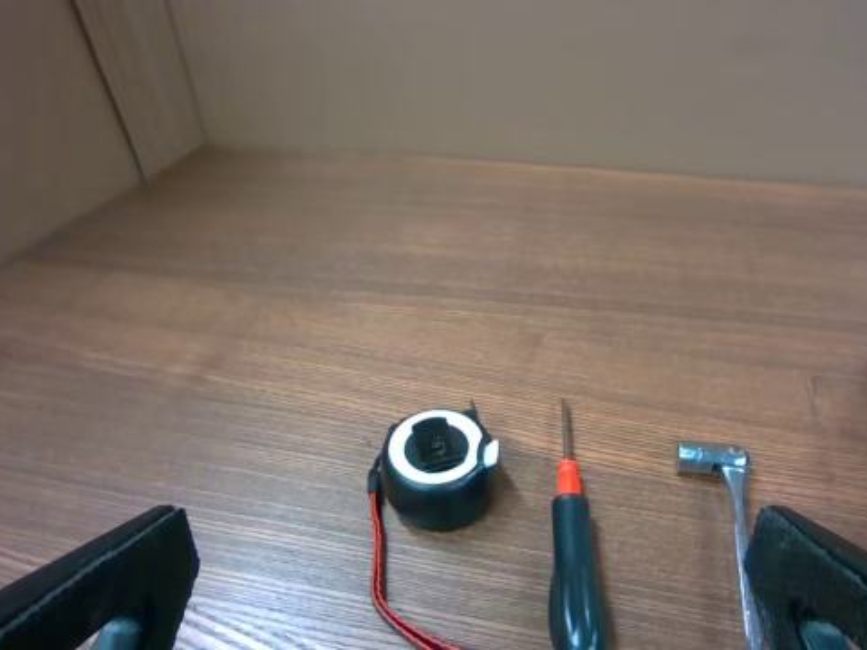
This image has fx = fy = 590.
Which direction would be a mistaken instruction for sliding from the screwdriver @ 577,616 over to the round black tape reel @ 441,450 in this image, right or left?
1: left
2: right
2
To wedge a folded napkin into the gap between the screwdriver @ 577,616 and the round black tape reel @ 441,450, which side of the screwdriver @ 577,616 should it go against, from the camera's view: left or right?
1: left
2: right
1
Reading the picture as a north-up map, is the round black tape reel @ 441,450 further south than the screwdriver @ 577,616?
1: yes
2: no
2
